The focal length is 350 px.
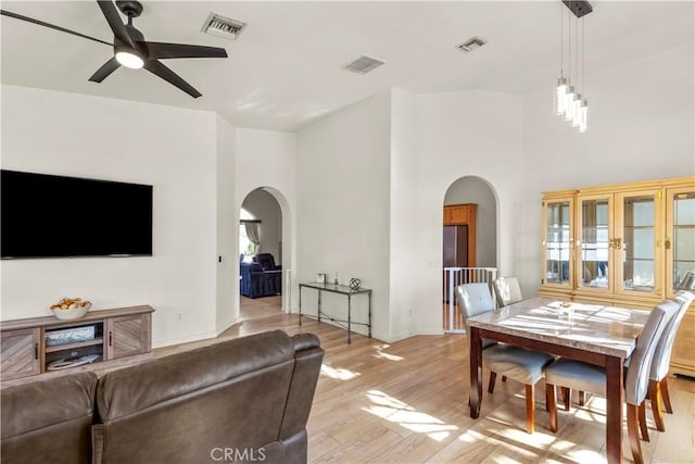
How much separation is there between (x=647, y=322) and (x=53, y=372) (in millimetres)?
5187

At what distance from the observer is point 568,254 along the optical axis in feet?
14.4

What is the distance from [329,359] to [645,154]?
4389 mm

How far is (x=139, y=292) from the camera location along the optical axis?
454 centimetres

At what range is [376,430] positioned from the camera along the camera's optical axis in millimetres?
2617

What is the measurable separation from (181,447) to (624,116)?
5.40 metres

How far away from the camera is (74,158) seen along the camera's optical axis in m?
4.21

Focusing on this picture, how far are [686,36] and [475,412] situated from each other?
173 inches

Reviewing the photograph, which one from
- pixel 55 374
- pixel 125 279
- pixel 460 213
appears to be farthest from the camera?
pixel 460 213

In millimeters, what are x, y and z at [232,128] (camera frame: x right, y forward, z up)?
(-1901, 5828, 1712)

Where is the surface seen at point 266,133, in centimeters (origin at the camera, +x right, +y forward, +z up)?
(-143, 622, 175)

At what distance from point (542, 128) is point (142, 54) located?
491 centimetres

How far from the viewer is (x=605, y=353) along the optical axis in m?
2.17

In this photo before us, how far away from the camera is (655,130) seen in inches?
158

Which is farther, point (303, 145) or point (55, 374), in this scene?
point (303, 145)

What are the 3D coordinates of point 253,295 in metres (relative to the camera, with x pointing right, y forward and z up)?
(-2.21, 8.27, -1.48)

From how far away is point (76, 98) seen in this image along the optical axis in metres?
4.23

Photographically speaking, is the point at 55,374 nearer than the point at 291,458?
No

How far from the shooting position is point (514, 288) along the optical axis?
12.6 ft

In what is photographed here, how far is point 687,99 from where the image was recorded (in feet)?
12.5

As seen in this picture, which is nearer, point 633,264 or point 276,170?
point 633,264

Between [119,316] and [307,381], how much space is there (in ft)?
11.0

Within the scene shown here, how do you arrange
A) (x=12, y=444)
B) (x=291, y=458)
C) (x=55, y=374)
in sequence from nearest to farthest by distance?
(x=12, y=444), (x=291, y=458), (x=55, y=374)
